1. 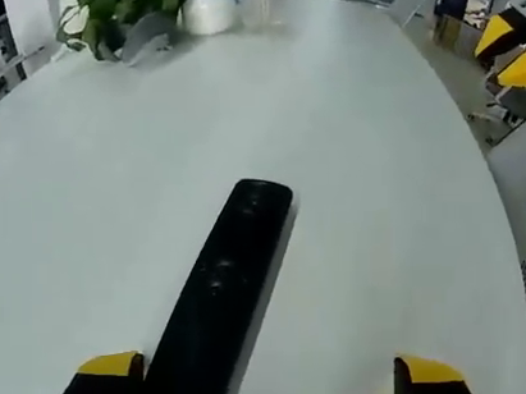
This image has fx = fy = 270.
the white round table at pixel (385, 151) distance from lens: 21.4 centimeters.
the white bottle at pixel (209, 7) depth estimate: 42.0 centimeters.
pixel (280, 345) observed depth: 11.8 centimeters.
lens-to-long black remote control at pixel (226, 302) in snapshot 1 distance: 12.2 centimeters.
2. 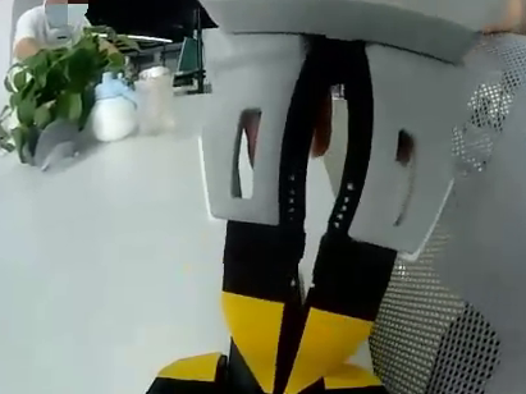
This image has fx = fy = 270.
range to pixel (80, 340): 11.7 centimeters.
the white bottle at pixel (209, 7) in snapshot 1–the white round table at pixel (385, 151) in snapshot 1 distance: 43.8 centimeters.
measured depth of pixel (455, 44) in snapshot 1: 285.5 centimeters.
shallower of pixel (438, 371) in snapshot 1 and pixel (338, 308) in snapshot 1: Pixel (438, 371) in snapshot 1.
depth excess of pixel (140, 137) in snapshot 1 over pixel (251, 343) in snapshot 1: 11.7 centimeters.
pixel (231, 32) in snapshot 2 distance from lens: 6.9 centimeters.
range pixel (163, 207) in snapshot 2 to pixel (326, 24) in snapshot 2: 23.9 centimeters.
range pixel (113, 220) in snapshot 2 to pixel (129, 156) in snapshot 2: 21.5 centimeters.
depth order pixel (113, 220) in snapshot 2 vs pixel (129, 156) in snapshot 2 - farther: Pixel (129, 156) in snapshot 2.
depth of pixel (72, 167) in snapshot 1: 21.7 centimeters.
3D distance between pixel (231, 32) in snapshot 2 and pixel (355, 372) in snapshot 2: 12.2 centimeters.
